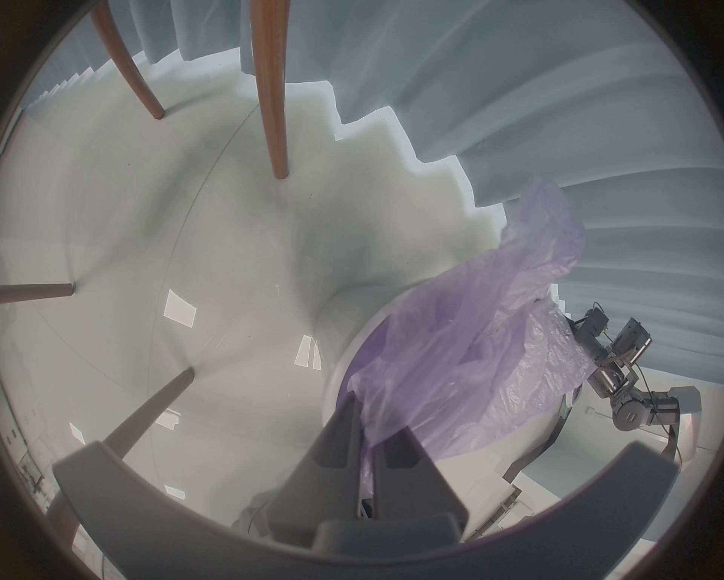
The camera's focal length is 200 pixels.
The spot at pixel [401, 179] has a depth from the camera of 398 mm.
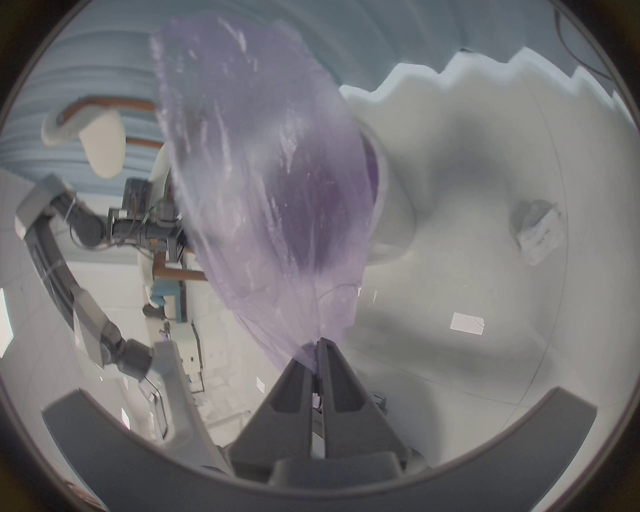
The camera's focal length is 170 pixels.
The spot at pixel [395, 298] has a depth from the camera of 343 mm.
